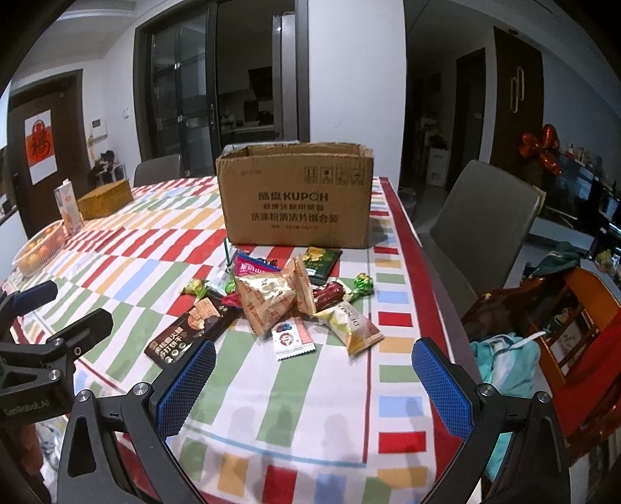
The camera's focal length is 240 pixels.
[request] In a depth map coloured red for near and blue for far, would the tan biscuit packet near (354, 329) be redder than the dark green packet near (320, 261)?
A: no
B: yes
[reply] B
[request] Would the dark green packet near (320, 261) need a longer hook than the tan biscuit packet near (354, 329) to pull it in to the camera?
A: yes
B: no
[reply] A
